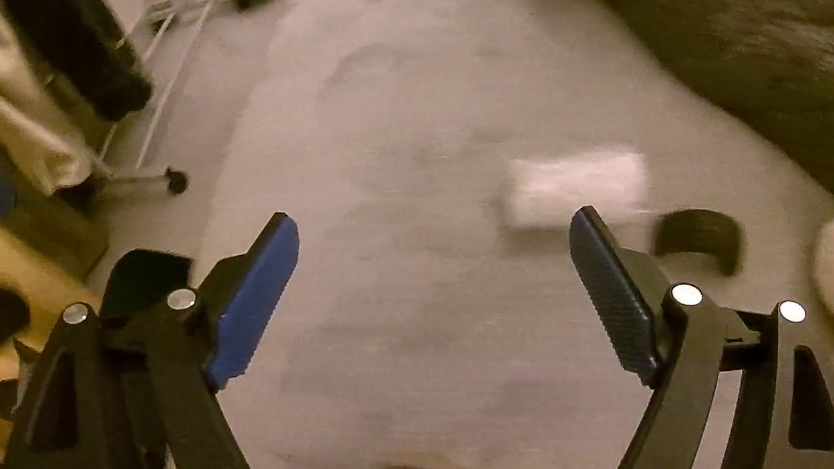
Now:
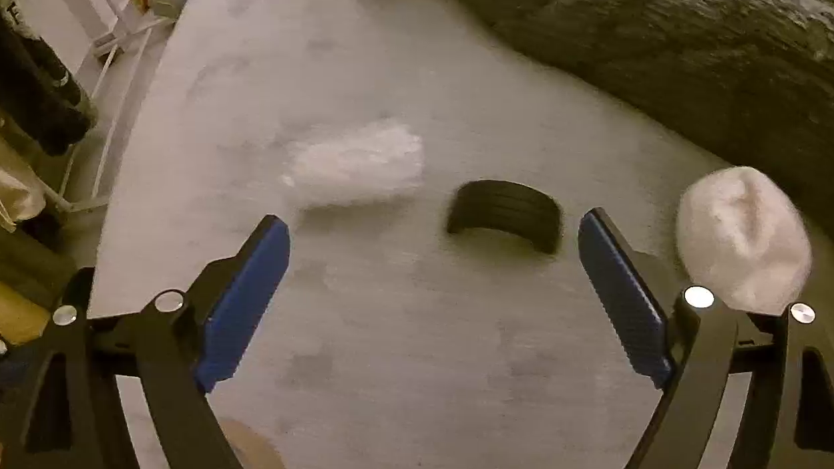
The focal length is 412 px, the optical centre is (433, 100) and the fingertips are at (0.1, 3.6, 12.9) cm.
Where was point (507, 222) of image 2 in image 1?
[708, 247]
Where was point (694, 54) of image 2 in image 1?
out of view
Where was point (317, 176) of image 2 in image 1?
[550, 197]
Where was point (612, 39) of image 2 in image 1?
[778, 91]
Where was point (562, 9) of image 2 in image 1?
[739, 57]
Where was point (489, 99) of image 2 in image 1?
[673, 132]
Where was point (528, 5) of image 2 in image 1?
[710, 48]
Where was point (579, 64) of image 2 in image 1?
[745, 109]
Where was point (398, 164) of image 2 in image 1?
[631, 190]
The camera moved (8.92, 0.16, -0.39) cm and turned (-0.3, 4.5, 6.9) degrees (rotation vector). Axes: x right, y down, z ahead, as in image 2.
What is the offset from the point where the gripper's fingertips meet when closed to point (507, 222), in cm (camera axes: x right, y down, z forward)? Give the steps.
Same point in image 1: (708, 247)
Lens distortion: too large to triangulate
Depth by eye ≈ 15.2 cm
Right of the camera ≈ 2.8 cm
Down from the camera ≈ 4.7 cm
Offset = (right, down, depth) − fingertips = (2.8, 4.7, 15.2) − (0.1, 3.6, 12.9) = (2.7, 1.1, 2.3) cm
Between the fingers? no
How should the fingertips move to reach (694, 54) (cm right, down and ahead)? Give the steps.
Same point in image 1: out of view, so can't triangulate
Depth by eye ≈ 15.7 cm
Right of the camera ≈ 11.7 cm
Down from the camera ≈ -2.0 cm
Offset = (right, down, depth) − fingertips = (11.7, -2.0, 15.7) − (0.1, 3.6, 12.9) = (11.6, -5.6, 2.8) cm
Between the fingers? no
